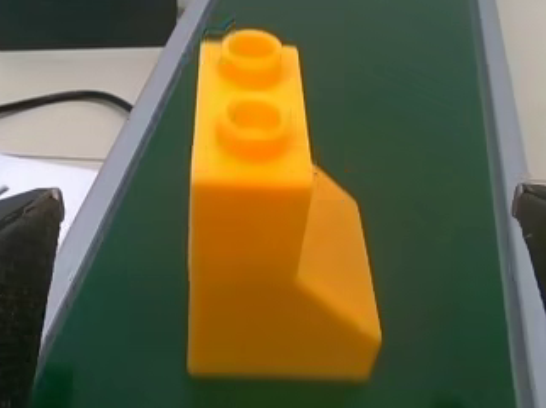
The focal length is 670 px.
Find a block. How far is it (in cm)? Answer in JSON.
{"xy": [273, 217], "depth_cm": 9.1}
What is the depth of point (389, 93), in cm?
17.8
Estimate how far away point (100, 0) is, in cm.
31.0
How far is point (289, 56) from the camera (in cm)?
10.6
